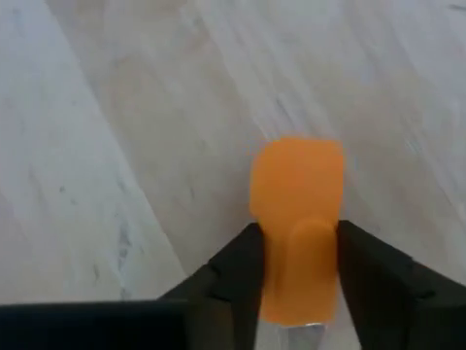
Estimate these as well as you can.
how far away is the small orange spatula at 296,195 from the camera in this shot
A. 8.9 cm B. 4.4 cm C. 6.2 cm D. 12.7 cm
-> A
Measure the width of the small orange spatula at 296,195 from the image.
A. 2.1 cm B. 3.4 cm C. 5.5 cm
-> A
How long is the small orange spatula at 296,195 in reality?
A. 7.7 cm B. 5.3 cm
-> B
